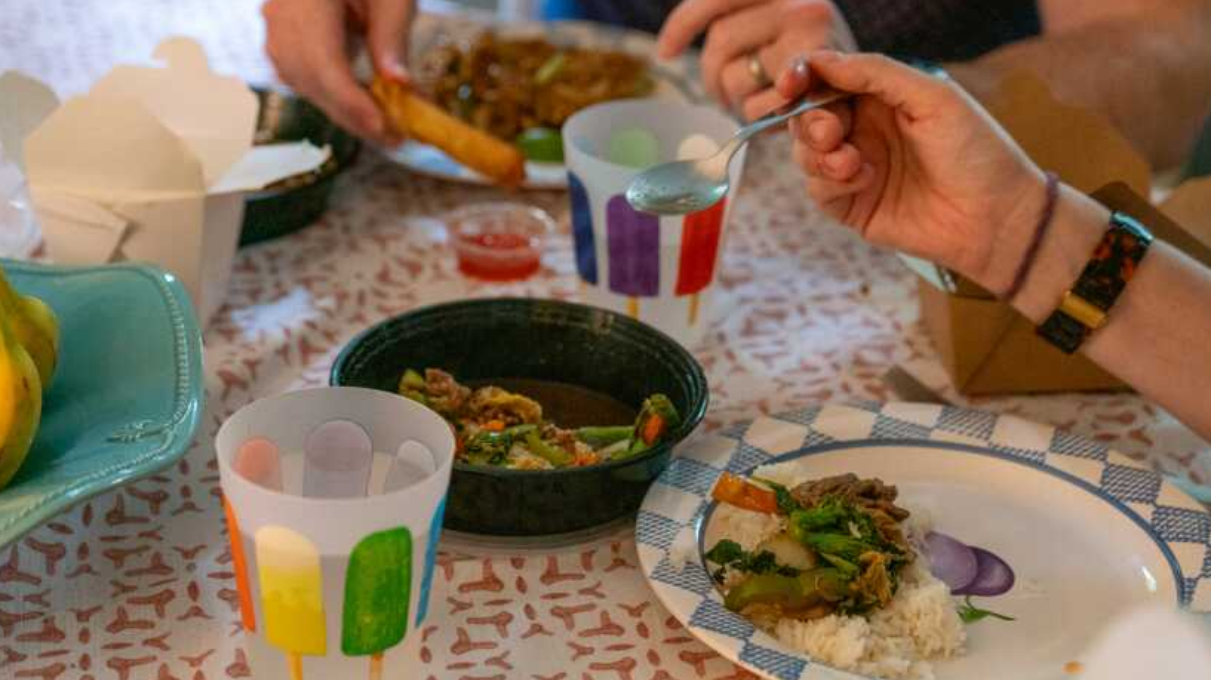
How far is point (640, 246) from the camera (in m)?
1.094
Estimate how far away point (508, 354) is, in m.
0.942
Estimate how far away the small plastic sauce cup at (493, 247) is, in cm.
121.8
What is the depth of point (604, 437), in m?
0.921
